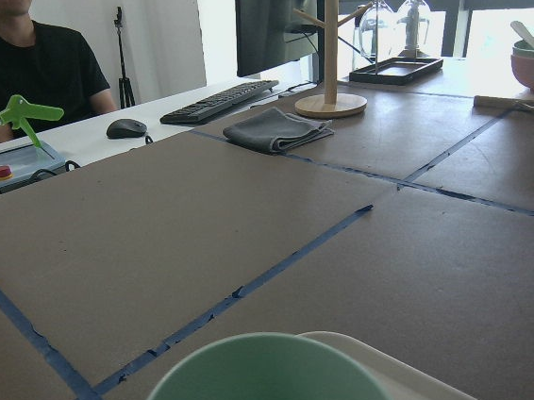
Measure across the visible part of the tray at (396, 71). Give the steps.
Real span: about 18.1 cm
Edge pixels: (353, 71), (434, 71)
Span in the image = 434 - 353 = 81 px
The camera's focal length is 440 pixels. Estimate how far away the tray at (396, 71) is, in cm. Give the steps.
Distance from the camera = focal length * real span / span in the image = 440 * 18.1 / 81 = 98.3 cm
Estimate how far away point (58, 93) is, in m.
1.381
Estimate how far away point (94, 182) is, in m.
0.595
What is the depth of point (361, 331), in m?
0.298
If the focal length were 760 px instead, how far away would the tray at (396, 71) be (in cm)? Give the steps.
Distance from the camera = focal length * real span / span in the image = 760 * 18.1 / 81 = 169.8 cm
